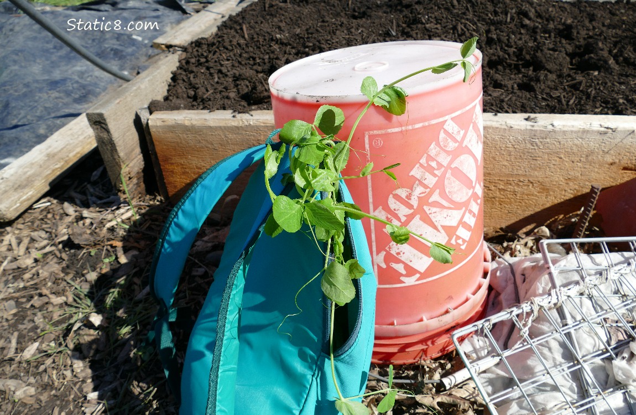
What's your best estimate of how long the orange plastic bucket is? I need it in millimeters. No need to be exact. Don't use digits. -> Three hundred fifty-nine millimetres
Tell me the distance from the viewpoint to the backpack shoulder strap. I need it in millimeters. No need to be exact. Don't use digits. -> Seven hundred sixty-nine millimetres
Work out how far the orange plastic bucket is from the camera's viewpoint. I need it in millimeters. No need to be exact. Don't use digits. -> Seven hundred five millimetres
